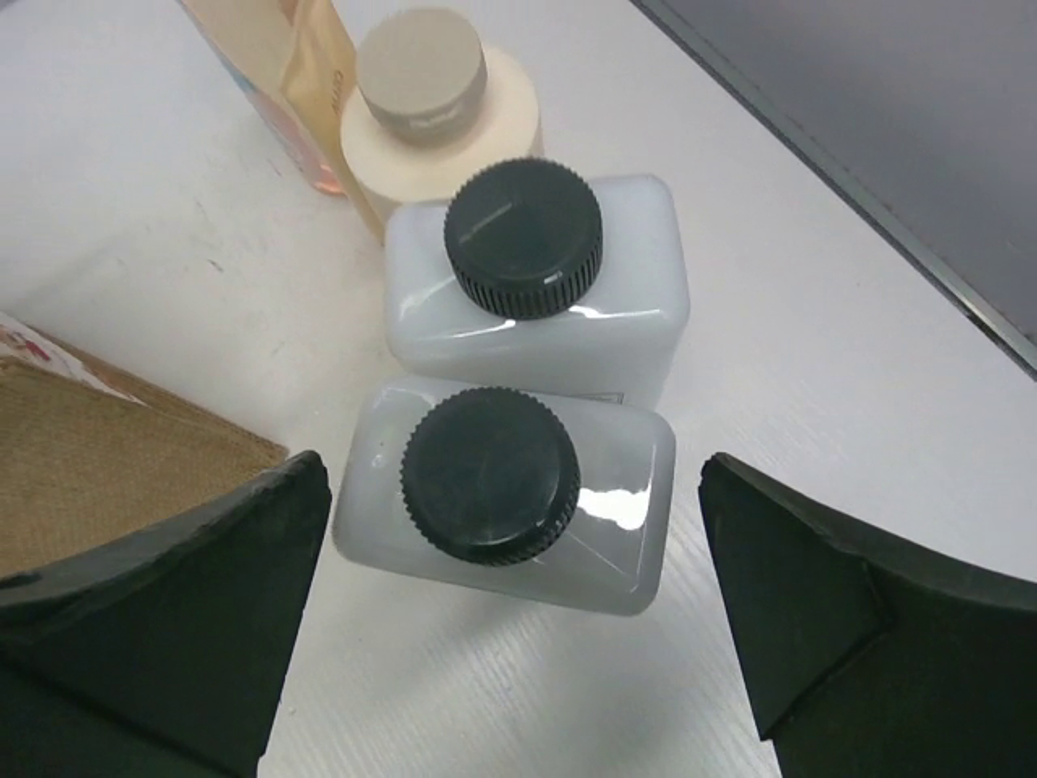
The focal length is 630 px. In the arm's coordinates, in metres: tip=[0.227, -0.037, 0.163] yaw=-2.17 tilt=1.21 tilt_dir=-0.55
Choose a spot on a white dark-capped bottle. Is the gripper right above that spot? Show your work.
White dark-capped bottle: at (512, 493)
Where the gripper would land: (515, 468)
Gap right in the image ≈ 0.004 m
Gap up in the image ≈ -0.012 m
Image right, in the arm's axes = (cos(yaw), sin(yaw)) = (cos(-2.17), sin(-2.17)) = (-0.564, -0.826)
Image up, in the arm's axes = (-sin(yaw), cos(yaw)) = (0.826, -0.564)
Move = gap right · image right + gap up · image up = 0.004 · (-0.564, -0.826) + (-0.012) · (0.826, -0.564) = (-0.012, 0.003) m
Goal = tip + move = (0.227, -0.037) + (-0.012, 0.003) = (0.215, -0.034) m
Length of the move = √((-0.012)² + 0.003²) = 0.012 m
Lined up (within 0.02 m)? 0.012 < 0.02, so yes
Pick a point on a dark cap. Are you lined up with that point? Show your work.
Dark cap: at (491, 469)
Where the gripper would land: (515, 468)
Gap right in the image ≈ 0.000 m
Gap up in the image ≈ -0.007 m
Image right, in the arm's axes = (cos(yaw), sin(yaw)) = (cos(-2.17), sin(-2.17)) = (-0.564, -0.826)
Image up, in the arm's axes = (-sin(yaw), cos(yaw)) = (0.826, -0.564)
Move = gap right · image right + gap up · image up = 0.000 · (-0.564, -0.826) + (-0.007) · (0.826, -0.564) = (-0.006, 0.004) m
Goal = tip + move = (0.227, -0.037) + (-0.006, 0.004) = (0.221, -0.033) m
Length of the move = √((-0.006)² + 0.004²) = 0.007 m
Lined up (within 0.02 m)? 0.007 < 0.02, so yes
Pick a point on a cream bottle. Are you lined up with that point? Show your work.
Cream bottle: at (441, 106)
Where the gripper would land: (515, 468)
Gap right in the image ≈ -0.022 m
Gap up in the image ≈ 0.107 m
Image right, in the arm's axes = (cos(yaw), sin(yaw)) = (cos(-2.17), sin(-2.17)) = (-0.564, -0.826)
Image up, in the arm's axes = (-sin(yaw), cos(yaw)) = (0.826, -0.564)
Move = gap right · image right + gap up · image up = -0.022 · (-0.564, -0.826) + 0.107 · (0.826, -0.564) = (0.101, -0.042) m
Goal = tip + move = (0.227, -0.037) + (0.101, -0.042) = (0.328, -0.079) m
Length of the move = √(0.101² + (-0.042)²) = 0.109 m
Lined up (within 0.02 m)? 0.109 ≥ 0.02, so no
